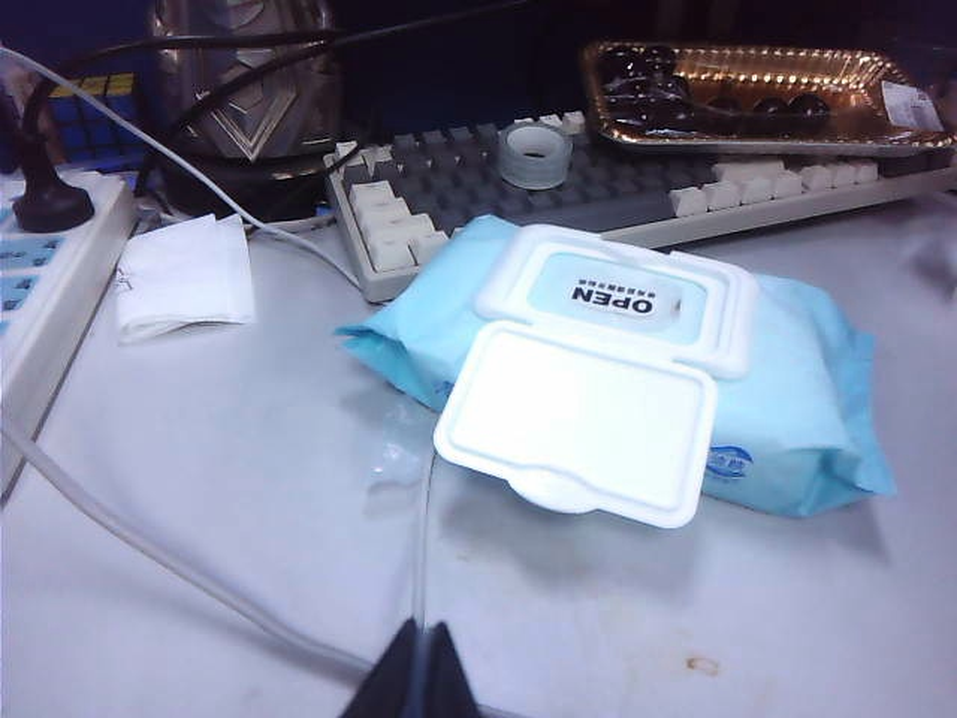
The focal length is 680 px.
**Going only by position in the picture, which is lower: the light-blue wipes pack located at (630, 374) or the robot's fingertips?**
The robot's fingertips

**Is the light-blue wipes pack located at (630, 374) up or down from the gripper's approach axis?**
Down

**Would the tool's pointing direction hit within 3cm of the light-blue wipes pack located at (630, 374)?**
Nope

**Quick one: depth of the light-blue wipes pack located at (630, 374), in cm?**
Approximately 24.0cm

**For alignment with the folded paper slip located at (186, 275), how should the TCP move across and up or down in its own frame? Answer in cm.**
Left: 15.0cm and down: 5.2cm

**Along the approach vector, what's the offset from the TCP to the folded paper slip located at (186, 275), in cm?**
Approximately 26.1cm

